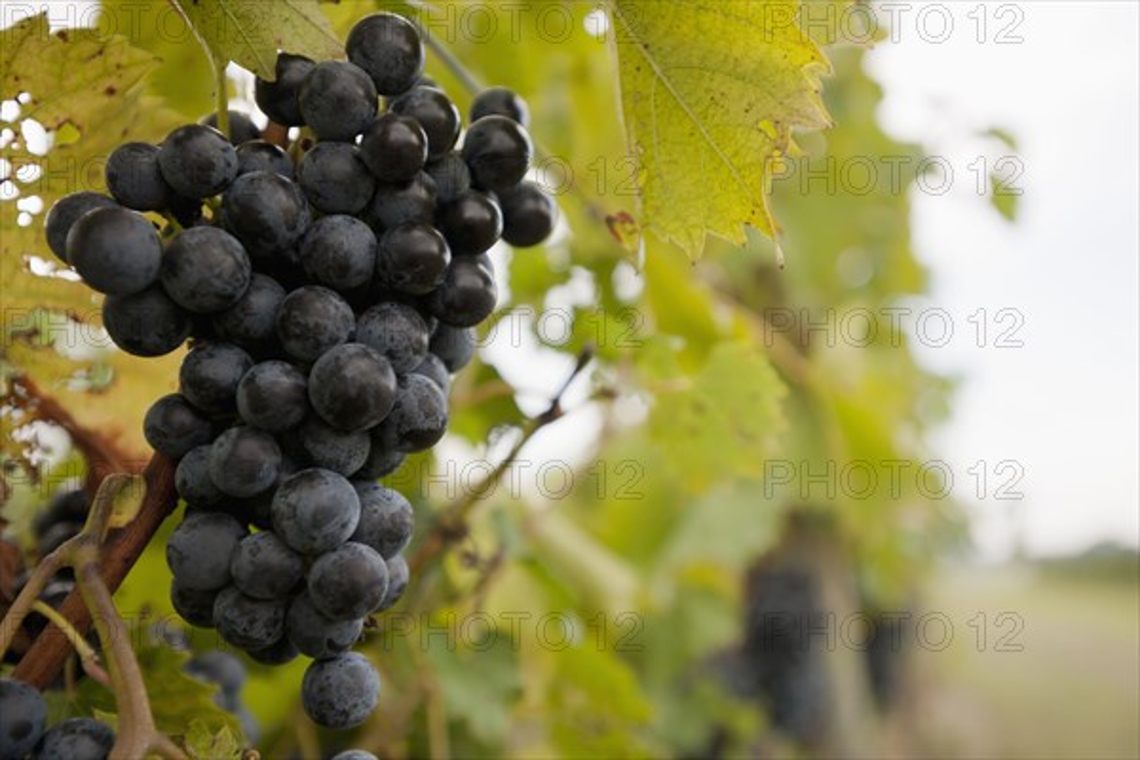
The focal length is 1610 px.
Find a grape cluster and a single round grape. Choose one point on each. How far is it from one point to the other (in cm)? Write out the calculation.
Grape cluster: at (308, 333), depth: about 25.9 cm
Single round grape: at (114, 251), depth: about 24.9 cm
Gap in the image plane: about 3.1 cm
Depth gap = 25.9 - 24.9 = 1.0 cm
Straight-line distance = sqrt(gap in the image plane^2 + depth gap^2) = sqrt(3.1^2 + 1.0^2) = 3.3 cm
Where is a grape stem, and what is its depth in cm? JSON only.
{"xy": [111, 574], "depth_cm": 25.7}
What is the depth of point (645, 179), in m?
0.306
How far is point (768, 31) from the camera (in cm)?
29.5
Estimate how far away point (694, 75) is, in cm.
30.0
